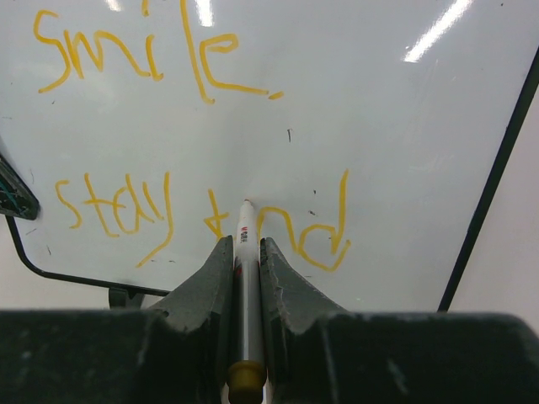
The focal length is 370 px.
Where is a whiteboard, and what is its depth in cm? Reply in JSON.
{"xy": [321, 108], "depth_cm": 19.8}
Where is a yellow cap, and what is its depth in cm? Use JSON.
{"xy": [247, 372], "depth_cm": 7.7}
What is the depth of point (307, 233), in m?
0.236
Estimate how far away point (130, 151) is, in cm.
22.9
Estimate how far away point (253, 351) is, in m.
0.081
